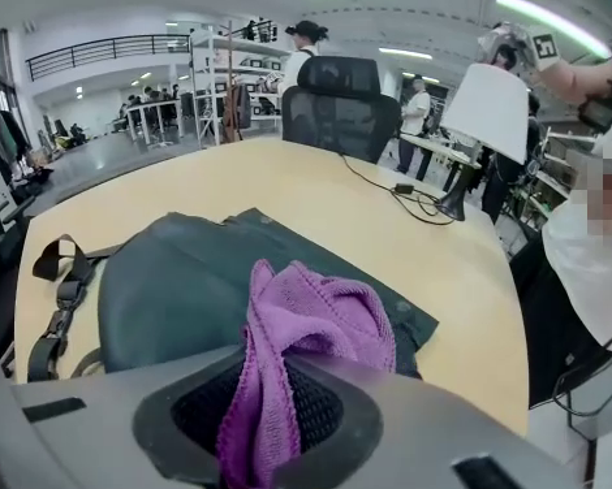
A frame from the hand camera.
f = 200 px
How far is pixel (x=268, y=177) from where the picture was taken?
0.491 meters
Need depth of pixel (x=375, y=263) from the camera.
0.292 meters
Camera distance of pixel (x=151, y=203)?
0.338 meters
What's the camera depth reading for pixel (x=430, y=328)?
0.199 meters
